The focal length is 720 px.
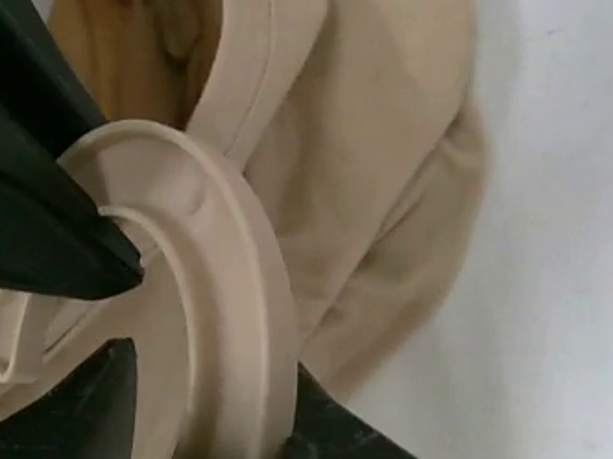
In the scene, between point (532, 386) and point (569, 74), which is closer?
point (569, 74)

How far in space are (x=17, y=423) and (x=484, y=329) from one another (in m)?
0.252

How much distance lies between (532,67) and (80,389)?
0.219 meters

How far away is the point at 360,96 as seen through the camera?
266 mm

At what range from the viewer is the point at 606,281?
0.284m

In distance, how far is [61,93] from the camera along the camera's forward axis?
0.381 ft

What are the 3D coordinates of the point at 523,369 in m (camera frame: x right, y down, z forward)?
(0.091, 0.060, 0.314)

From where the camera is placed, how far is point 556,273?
294mm

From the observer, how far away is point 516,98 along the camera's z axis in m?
0.281

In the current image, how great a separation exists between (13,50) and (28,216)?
0.087ft

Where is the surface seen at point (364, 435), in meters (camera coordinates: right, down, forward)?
(0.007, 0.027, 0.093)

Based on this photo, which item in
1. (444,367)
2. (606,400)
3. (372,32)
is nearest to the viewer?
(372,32)

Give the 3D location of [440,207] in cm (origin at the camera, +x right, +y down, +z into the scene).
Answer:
(4.9, -0.8, 28.0)

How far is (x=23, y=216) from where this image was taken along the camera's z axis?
104 mm

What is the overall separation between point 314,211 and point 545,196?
0.087 m

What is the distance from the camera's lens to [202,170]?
10.8 centimetres

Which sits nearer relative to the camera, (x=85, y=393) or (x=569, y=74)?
(x=85, y=393)

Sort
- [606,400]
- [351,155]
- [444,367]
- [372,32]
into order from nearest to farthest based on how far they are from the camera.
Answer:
1. [372,32]
2. [351,155]
3. [606,400]
4. [444,367]

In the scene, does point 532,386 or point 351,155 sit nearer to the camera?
point 351,155

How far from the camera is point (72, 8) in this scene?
283mm

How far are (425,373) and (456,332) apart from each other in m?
0.028

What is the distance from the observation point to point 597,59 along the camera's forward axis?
262mm

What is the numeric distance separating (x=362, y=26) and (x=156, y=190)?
0.164 m
